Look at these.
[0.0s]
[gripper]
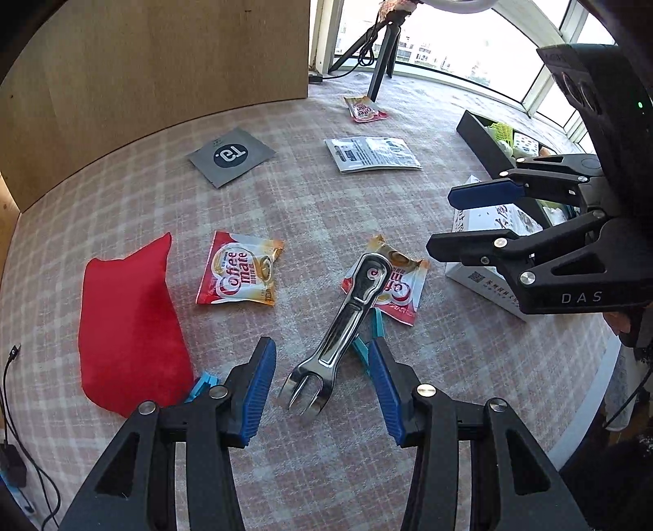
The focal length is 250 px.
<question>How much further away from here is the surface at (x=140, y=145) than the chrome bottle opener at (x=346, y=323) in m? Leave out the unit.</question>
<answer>0.100</answer>
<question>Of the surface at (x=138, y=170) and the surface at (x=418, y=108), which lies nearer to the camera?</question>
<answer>surface at (x=138, y=170)</answer>
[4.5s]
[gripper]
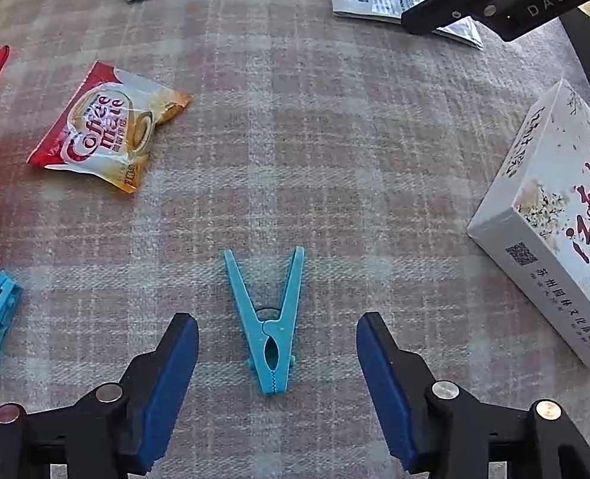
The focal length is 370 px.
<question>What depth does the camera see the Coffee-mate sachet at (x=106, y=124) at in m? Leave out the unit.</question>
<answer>0.141</answer>
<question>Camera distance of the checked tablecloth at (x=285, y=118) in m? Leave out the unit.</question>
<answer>0.159</answer>
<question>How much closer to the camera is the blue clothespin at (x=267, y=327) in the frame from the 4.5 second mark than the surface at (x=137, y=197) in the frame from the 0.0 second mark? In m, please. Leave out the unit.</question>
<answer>0.077</answer>
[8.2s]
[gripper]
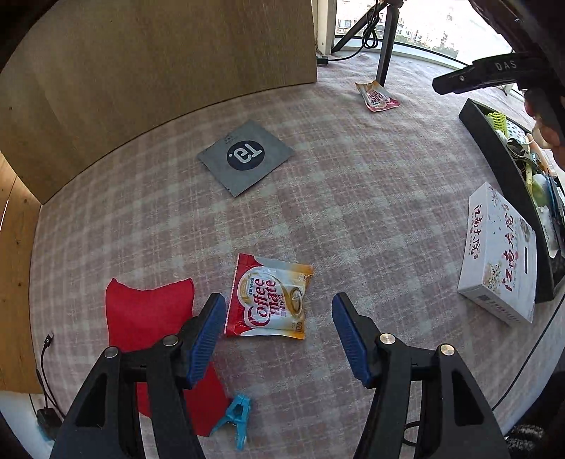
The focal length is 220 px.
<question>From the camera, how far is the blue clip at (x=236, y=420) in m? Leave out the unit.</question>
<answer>0.114</answer>
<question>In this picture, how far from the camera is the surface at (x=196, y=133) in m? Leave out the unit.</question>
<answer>0.224</answer>
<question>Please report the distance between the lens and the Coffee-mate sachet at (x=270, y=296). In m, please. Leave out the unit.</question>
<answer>0.153</answer>
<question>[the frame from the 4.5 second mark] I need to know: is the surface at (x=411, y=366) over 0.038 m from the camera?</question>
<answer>Yes.</answer>
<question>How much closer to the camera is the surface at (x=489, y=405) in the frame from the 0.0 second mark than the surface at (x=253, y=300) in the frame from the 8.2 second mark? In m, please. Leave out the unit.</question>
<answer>0.093</answer>
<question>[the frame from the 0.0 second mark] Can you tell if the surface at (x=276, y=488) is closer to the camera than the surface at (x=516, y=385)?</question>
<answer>Yes.</answer>
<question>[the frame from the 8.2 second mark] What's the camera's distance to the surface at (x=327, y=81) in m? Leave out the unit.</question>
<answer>0.250</answer>
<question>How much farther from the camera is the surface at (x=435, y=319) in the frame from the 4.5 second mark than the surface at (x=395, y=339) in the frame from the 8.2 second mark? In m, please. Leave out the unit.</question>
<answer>0.074</answer>
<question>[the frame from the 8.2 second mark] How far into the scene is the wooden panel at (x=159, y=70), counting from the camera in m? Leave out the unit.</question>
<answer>0.173</answer>
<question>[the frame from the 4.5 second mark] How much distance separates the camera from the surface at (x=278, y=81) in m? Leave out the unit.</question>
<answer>0.164</answer>
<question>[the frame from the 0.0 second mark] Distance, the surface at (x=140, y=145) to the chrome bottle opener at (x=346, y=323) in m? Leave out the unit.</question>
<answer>0.344</answer>
